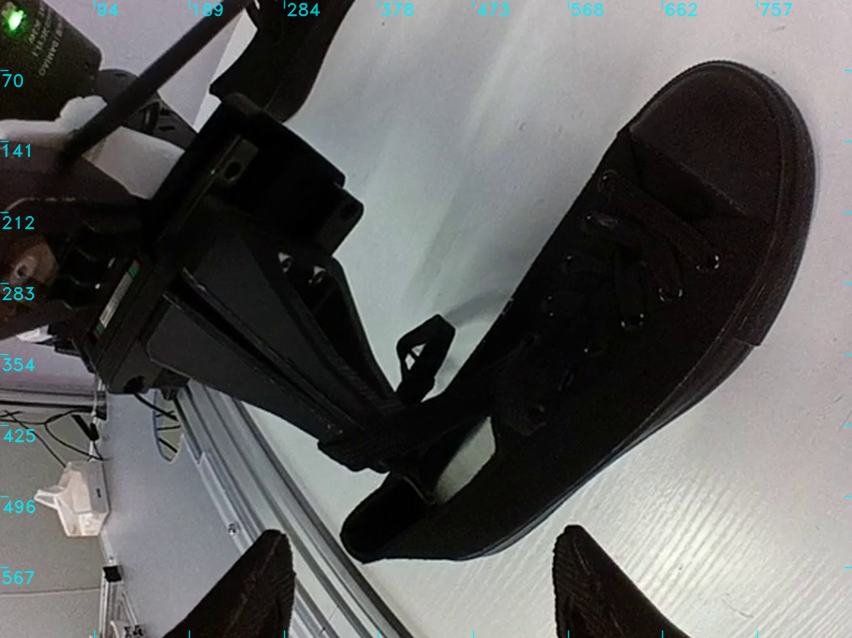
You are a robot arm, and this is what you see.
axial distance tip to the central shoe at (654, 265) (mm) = 82
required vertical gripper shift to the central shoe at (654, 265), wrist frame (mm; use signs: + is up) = 28
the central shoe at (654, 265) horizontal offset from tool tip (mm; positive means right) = 74
